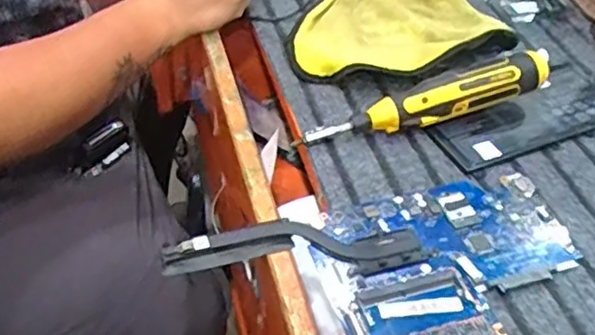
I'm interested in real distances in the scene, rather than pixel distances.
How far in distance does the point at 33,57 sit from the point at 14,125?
63 millimetres

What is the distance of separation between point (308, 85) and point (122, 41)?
18.0cm

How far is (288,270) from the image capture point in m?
0.44

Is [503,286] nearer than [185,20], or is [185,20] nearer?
[503,286]

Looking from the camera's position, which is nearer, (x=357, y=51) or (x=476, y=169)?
(x=476, y=169)

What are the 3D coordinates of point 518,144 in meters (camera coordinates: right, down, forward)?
(0.187, -0.019, 0.543)

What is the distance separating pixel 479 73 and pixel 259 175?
7.99 inches

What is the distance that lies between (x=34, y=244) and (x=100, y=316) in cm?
10.3

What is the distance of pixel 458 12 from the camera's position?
0.69 meters

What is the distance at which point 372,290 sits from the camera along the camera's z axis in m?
0.43

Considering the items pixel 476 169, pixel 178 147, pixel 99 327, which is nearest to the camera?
pixel 476 169

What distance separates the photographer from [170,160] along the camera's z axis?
1262mm

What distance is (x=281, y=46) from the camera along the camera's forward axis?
2.107ft

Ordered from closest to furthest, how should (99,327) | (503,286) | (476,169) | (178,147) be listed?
(503,286)
(476,169)
(99,327)
(178,147)

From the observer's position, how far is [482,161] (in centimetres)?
52.7

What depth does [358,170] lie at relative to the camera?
20.38 inches

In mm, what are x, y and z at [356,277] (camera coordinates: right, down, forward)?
(40, 75, 438)

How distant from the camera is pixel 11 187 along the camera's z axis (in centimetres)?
67.8

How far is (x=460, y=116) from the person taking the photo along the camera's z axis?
55.4cm

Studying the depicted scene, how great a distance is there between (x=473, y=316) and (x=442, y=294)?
0.079 feet

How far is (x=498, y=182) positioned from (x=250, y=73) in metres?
0.43

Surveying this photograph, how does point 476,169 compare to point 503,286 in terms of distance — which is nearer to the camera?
point 503,286

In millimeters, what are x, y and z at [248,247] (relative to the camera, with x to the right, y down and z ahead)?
(-34, 56, 452)
